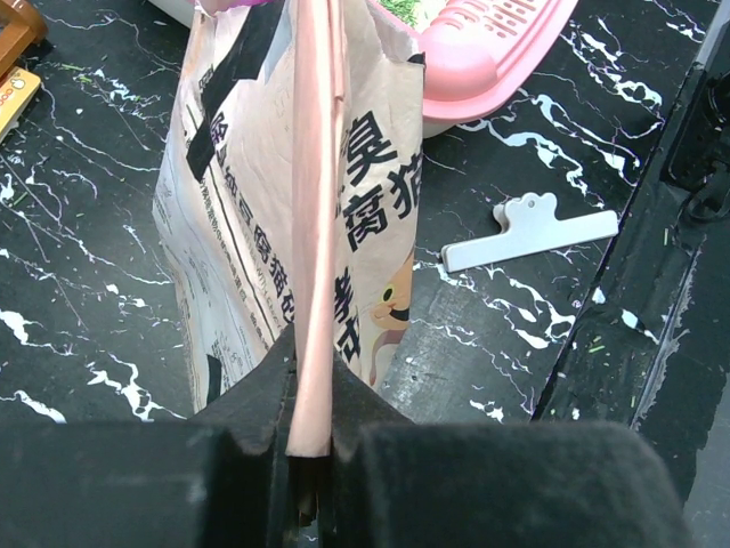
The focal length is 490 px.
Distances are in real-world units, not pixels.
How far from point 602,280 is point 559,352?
7.3 centimetres

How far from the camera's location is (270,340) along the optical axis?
16.3 cm

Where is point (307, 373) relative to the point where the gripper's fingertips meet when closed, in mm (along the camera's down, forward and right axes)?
(-1, -59, 7)

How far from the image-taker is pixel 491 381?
0.371 metres

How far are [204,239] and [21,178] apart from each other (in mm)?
245

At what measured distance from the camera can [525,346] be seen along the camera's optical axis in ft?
1.256

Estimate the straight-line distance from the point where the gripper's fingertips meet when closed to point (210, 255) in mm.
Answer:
68

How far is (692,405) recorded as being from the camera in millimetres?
396

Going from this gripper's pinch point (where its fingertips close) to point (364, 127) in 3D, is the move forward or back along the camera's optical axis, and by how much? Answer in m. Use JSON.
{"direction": "forward", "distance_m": 0.028}

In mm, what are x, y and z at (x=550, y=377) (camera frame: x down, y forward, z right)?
(77, 383, 137)

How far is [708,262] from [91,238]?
48.9cm

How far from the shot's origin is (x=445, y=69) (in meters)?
0.317

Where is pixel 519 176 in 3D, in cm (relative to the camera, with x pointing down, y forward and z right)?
(-8.0, 42.1, 12.6)

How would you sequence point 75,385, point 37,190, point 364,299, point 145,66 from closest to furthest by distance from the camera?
point 364,299 → point 75,385 → point 37,190 → point 145,66

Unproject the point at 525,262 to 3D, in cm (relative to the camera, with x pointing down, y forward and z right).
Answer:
(-0.9, 40.1, 12.4)

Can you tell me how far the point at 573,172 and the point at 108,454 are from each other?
0.454 metres

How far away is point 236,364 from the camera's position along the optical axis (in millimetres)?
195

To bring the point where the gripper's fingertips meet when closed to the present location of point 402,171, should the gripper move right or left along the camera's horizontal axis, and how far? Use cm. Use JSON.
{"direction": "right", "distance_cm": 3.2}

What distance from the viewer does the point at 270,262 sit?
15.4 cm

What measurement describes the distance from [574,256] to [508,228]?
62mm

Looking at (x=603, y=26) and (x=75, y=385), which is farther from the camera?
(x=603, y=26)

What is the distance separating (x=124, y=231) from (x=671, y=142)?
0.466 m

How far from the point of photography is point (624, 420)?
1.260ft

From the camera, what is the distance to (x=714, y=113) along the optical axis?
45.7 cm

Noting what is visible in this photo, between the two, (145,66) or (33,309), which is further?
(145,66)

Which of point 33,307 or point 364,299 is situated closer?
point 364,299

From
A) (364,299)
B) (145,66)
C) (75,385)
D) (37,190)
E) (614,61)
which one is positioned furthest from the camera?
(614,61)
